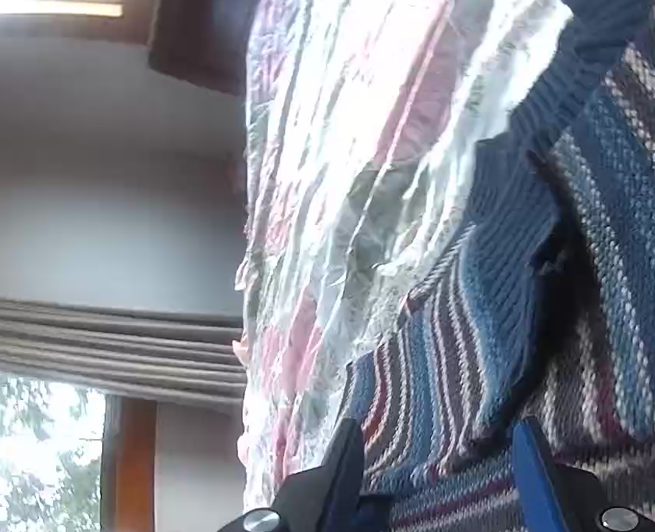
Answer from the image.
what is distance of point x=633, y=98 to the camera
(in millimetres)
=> 153 millimetres
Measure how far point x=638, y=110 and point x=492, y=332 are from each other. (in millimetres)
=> 136 millimetres
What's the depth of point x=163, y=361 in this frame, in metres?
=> 1.559 metres
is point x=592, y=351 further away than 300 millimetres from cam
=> No
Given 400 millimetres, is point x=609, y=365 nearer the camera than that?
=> Yes
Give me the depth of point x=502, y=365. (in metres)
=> 0.222 metres
